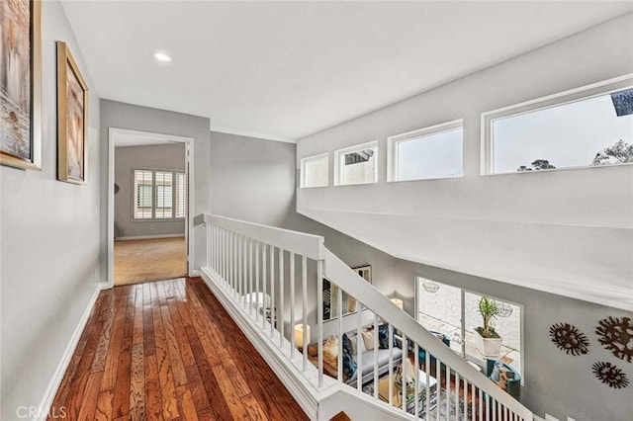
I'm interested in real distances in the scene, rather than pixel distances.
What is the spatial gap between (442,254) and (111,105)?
187 inches

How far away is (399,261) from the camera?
6965mm

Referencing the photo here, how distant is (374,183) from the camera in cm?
391

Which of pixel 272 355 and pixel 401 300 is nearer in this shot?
pixel 272 355

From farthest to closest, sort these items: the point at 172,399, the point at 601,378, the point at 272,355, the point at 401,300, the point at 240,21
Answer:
the point at 401,300
the point at 601,378
the point at 240,21
the point at 272,355
the point at 172,399

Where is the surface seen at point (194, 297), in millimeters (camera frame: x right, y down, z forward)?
(-1355, 971, 2908)

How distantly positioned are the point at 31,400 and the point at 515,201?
135 inches

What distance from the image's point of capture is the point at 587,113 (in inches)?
86.5

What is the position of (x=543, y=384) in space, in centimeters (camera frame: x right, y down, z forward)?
(354, 272, 409)

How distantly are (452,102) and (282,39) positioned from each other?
197cm

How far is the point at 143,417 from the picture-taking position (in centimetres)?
129

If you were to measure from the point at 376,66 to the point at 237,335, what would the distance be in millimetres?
2787

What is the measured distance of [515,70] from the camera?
2443 mm

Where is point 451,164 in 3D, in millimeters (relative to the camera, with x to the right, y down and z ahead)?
(1610, -548, 3127)

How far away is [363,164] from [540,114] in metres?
2.34

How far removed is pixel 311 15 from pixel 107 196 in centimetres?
327

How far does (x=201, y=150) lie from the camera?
13.1 feet

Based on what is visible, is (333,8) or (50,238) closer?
(50,238)

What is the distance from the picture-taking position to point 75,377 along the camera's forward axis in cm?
158

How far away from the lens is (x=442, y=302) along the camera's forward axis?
5848 mm

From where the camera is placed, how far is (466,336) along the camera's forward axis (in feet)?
17.6

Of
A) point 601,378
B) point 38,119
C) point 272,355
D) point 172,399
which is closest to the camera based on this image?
point 38,119

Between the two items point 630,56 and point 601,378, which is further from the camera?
point 601,378
